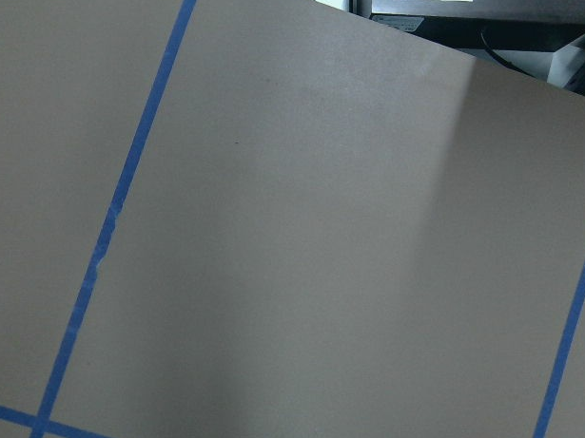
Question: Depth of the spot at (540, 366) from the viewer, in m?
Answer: approx. 0.378 meters

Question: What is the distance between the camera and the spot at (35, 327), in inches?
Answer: approx. 13.9 inches

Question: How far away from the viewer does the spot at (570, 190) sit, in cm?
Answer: approx. 38.4 centimeters

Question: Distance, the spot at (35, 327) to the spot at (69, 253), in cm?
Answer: approx. 6.5 centimeters

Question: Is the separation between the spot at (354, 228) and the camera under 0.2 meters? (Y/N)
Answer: N

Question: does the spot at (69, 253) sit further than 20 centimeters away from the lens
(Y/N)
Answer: Y

